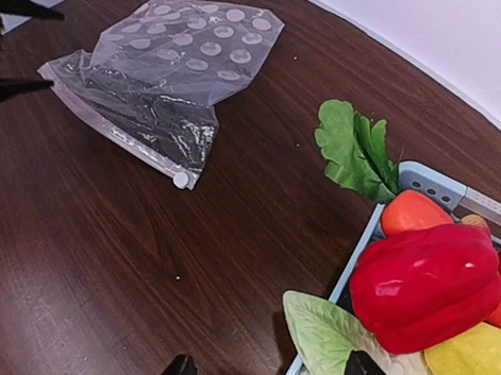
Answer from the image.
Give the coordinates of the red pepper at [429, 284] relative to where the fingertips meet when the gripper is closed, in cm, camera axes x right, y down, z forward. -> [8.6, 0.3, 8.3]
